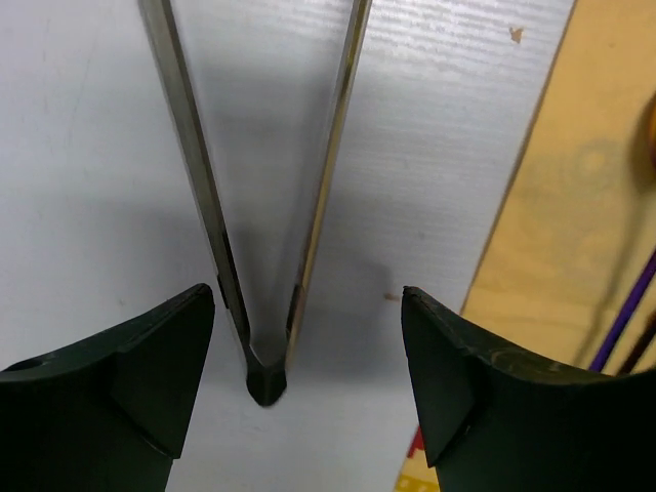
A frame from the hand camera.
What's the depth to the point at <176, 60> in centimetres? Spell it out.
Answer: Thirteen centimetres
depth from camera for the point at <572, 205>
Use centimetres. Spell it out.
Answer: Fifteen centimetres
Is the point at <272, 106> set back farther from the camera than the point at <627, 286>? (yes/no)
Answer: No
